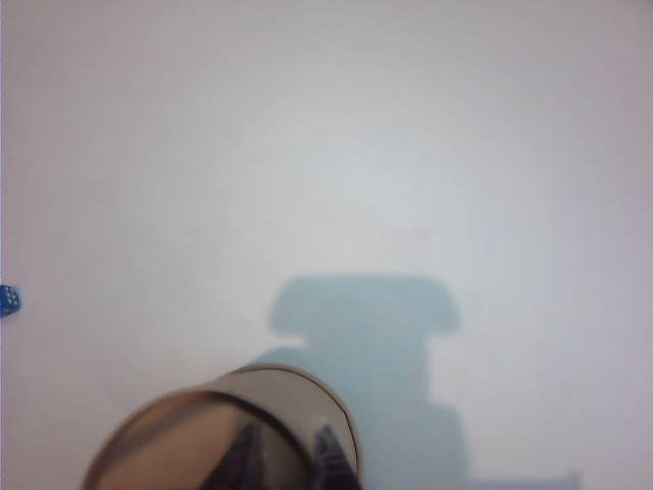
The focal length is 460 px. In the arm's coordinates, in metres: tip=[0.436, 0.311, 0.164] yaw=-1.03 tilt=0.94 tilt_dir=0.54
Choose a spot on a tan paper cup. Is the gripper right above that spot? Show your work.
Tan paper cup: at (195, 434)
Where the gripper would land: (293, 424)
Offset right in the picture ~ -0.022 m
Offset up in the picture ~ -0.002 m
Picture right, in the arm's axes = (cos(yaw), sin(yaw)) = (cos(-1.03), sin(-1.03)) = (0.515, -0.857)
Picture up, in the arm's axes = (-sin(yaw), cos(yaw)) = (0.857, 0.515)
Move = offset right * picture right + offset up * picture up = -0.022 * (0.515, -0.857) + (-0.002) * (0.857, 0.515) = (-0.013, 0.018) m
Target = tip + move = (0.436, 0.311) + (-0.013, 0.018) = (0.423, 0.329) m
Distance to move = sqrt((-0.013)**2 + 0.018**2) = 0.022 m
Lined up (within 0.02 m)? 0.022 >= 0.02, so no
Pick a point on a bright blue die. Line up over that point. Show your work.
Bright blue die: at (8, 300)
Where the gripper would land: (293, 424)
Offset right in the picture ~ -0.142 m
Offset up in the picture ~ 0.051 m
Picture right, in the arm's axes = (cos(yaw), sin(yaw)) = (cos(-1.03), sin(-1.03)) = (0.515, -0.857)
Picture up, in the arm's axes = (-sin(yaw), cos(yaw)) = (0.857, 0.515)
Move = offset right * picture right + offset up * picture up = -0.142 * (0.515, -0.857) + 0.051 * (0.857, 0.515) = (-0.029, 0.148) m
Target = tip + move = (0.436, 0.311) + (-0.029, 0.148) = (0.407, 0.459) m
Distance to move = sqrt((-0.029)**2 + 0.148**2) = 0.151 m
Already lined up (within 0.02 m)? 0.151 >= 0.02, so no
